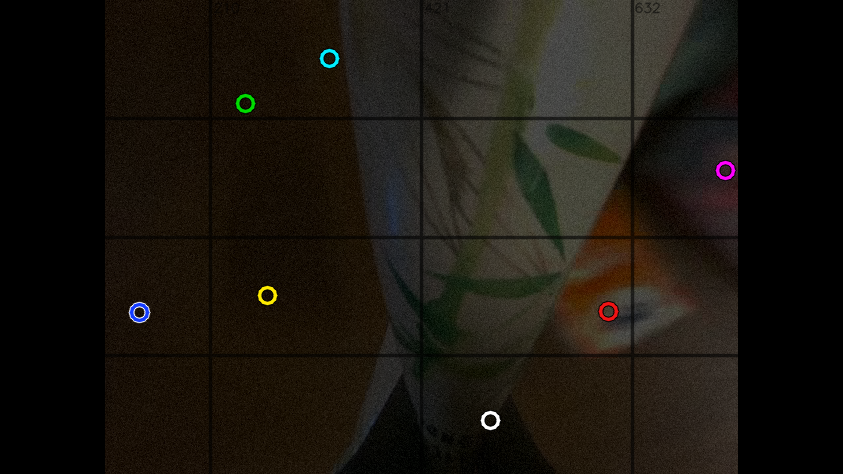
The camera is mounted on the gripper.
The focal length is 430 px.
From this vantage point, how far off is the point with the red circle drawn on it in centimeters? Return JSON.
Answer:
{"estimate_cm": 20.5}
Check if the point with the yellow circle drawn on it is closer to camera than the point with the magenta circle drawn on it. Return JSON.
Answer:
{"estimate": false}
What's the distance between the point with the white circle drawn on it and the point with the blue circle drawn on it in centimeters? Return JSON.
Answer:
{"estimate_cm": 27.7}
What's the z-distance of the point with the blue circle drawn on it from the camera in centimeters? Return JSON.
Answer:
{"estimate_cm": 27.4}
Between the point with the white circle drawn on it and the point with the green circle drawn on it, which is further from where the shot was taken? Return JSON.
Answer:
{"estimate": "point with the green circle drawn on it"}
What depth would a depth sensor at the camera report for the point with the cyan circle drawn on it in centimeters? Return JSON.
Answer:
{"estimate_cm": 23.6}
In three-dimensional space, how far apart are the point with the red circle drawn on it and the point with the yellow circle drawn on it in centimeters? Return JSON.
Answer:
{"estimate_cm": 19.0}
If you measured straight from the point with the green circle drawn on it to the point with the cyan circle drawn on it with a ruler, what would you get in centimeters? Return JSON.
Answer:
{"estimate_cm": 5.5}
